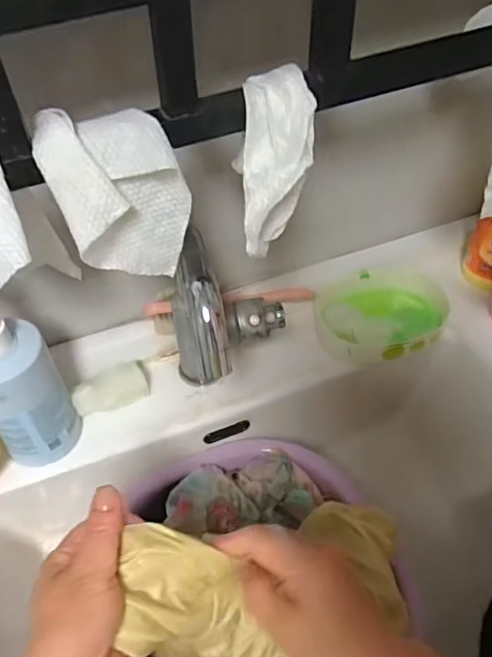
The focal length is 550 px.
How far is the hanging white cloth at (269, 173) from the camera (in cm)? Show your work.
Endpoints: (285, 65), (261, 258)
Physical size ≈ 12.3 cm
Size in pixels = √((285 - 261)² + (258 - 65)²) = 194 px
Depth = focal length · physical size / size in pixels = 550 · 12.3 / 194 = 34.9 cm
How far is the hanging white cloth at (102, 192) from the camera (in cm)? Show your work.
Endpoints: (131, 109), (131, 274)
Physical size ≈ 10.3 cm
Size in pixels = 274 - 109 = 165 px
Depth = focal length · physical size / size in pixels = 550 · 10.3 / 165 = 34.3 cm
